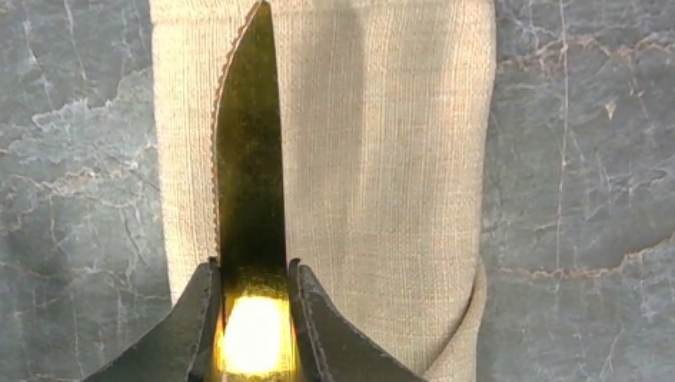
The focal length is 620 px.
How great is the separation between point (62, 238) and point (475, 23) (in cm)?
14.1

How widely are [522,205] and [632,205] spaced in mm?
29

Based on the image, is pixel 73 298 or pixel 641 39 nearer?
pixel 641 39

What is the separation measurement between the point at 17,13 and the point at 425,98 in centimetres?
12.9

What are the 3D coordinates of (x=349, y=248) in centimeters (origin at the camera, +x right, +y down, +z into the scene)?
(0.3, 1.6, 16.9)

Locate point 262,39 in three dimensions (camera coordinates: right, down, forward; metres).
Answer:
(-0.015, -0.029, 0.118)

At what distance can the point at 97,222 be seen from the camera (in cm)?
19.2

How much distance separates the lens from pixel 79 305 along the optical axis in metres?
0.20

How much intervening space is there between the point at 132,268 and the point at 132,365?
4.55 inches

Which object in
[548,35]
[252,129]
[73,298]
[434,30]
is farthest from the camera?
[73,298]

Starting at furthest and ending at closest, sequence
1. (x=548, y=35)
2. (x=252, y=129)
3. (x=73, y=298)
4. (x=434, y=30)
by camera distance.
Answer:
(x=73, y=298)
(x=548, y=35)
(x=434, y=30)
(x=252, y=129)

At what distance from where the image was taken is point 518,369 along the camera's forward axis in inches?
7.38

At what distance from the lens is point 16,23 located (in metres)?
0.19

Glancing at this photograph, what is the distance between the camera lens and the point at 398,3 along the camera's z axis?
15.0cm

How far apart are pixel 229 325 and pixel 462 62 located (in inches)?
3.39

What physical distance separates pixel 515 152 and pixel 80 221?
13.4cm

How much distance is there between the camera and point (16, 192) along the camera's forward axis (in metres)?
0.19

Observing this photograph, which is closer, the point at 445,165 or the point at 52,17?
the point at 445,165

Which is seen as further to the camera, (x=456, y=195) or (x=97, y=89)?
(x=97, y=89)

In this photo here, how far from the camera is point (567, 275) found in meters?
0.18

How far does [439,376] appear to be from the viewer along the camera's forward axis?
0.17 metres

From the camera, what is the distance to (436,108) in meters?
0.16

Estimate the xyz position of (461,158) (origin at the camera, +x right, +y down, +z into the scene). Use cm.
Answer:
(3.1, -0.8, 16.3)
